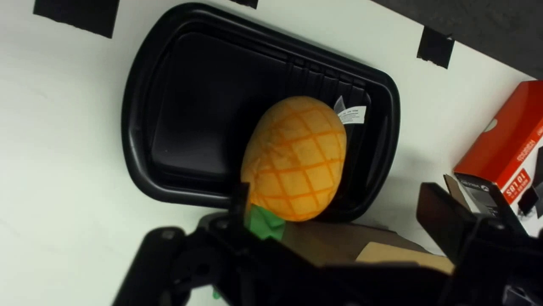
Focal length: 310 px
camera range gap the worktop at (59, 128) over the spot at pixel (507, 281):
15 cm.
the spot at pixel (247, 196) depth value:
14 cm.
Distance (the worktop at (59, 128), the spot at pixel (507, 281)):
28 cm.
